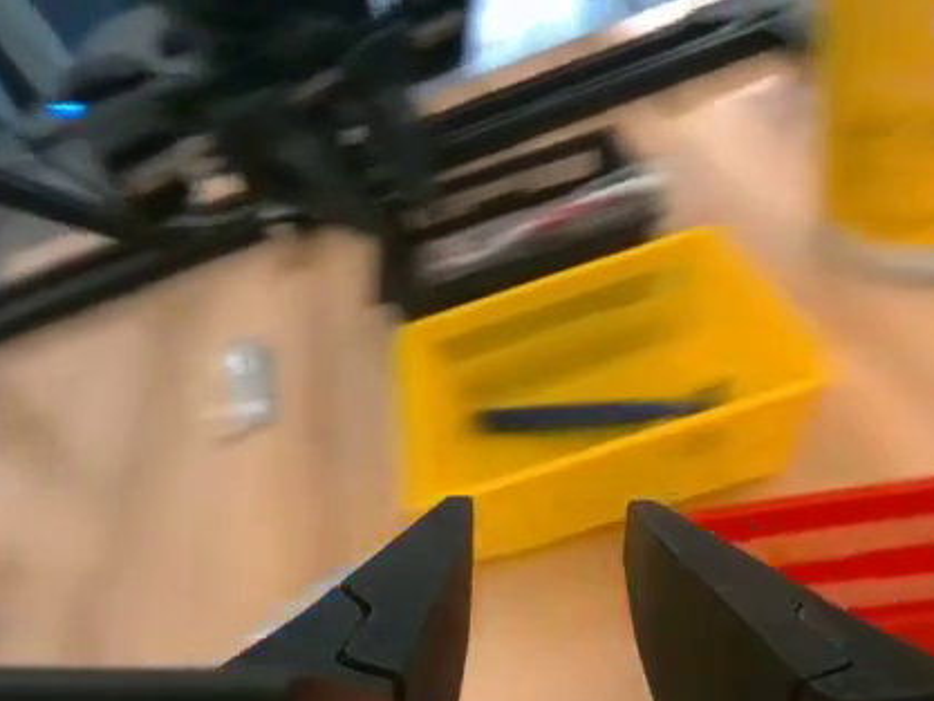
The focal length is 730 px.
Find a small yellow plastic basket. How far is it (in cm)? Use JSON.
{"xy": [657, 325], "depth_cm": 34.9}
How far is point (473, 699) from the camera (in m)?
0.261
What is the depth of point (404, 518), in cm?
33.0
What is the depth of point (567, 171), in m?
0.446
